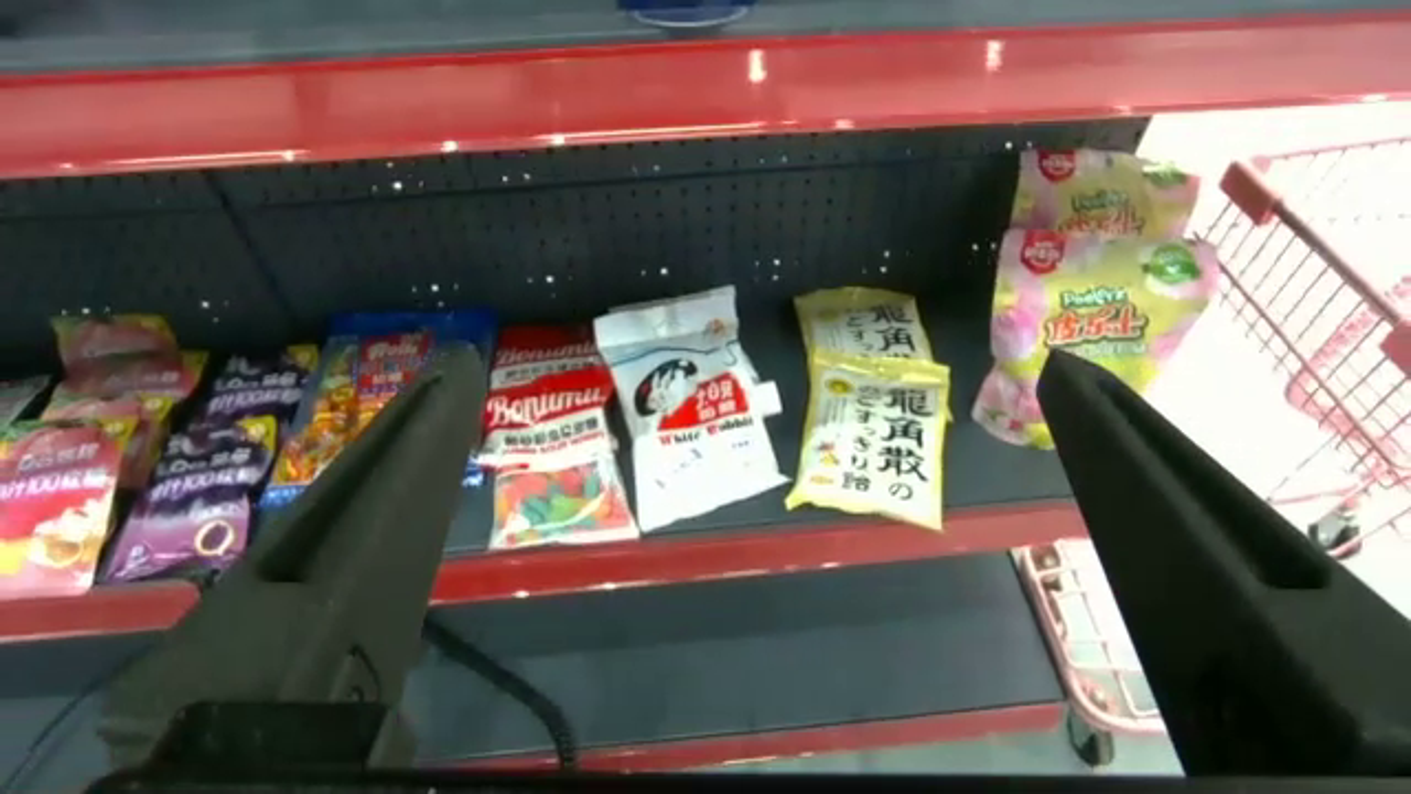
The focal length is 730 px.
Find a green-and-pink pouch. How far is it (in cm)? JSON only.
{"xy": [1090, 276], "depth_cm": 59.4}
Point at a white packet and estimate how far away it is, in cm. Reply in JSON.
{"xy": [684, 409], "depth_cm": 66.5}
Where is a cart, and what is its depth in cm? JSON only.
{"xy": [1323, 398], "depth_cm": 59.8}
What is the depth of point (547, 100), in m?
0.315
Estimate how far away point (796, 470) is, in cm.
65.5
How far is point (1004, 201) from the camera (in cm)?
74.9
